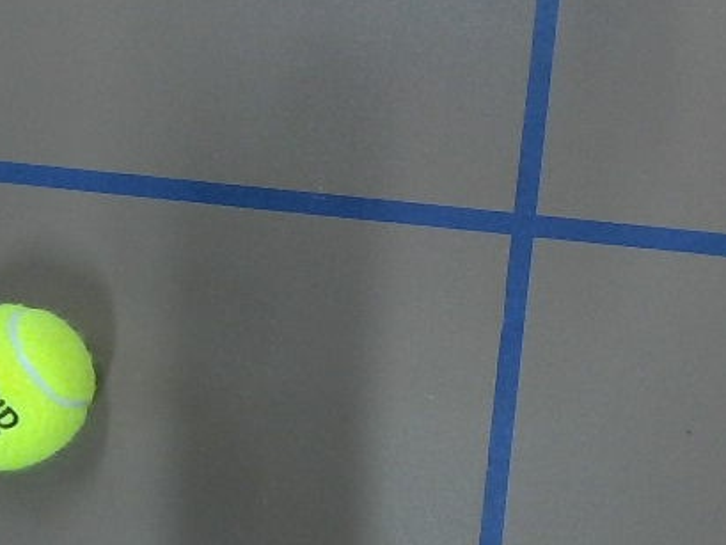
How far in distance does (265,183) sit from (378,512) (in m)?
0.159

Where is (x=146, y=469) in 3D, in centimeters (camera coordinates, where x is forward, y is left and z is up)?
(38.8, 10.0, -9.1)

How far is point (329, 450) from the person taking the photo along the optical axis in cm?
38.0

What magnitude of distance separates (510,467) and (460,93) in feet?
0.563

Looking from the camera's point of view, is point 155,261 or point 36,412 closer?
point 36,412

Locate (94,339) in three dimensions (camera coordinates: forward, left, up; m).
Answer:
(0.388, 0.125, -0.031)

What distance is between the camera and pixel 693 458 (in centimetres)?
36.6

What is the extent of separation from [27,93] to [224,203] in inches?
4.27

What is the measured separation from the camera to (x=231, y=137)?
1.245 ft

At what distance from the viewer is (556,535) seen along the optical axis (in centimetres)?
37.3

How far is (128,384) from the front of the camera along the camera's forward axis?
1.271ft

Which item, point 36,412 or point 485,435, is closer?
point 36,412

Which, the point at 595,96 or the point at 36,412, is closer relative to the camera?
the point at 36,412

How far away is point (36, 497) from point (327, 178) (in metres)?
0.203

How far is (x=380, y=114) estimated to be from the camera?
0.373 metres

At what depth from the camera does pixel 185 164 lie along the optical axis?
382 mm

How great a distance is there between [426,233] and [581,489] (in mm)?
134

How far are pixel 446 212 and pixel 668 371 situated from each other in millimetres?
122

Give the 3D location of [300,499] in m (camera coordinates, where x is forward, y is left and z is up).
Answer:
(0.382, 0.028, -0.104)

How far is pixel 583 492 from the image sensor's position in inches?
14.60

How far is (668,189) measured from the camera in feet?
1.192
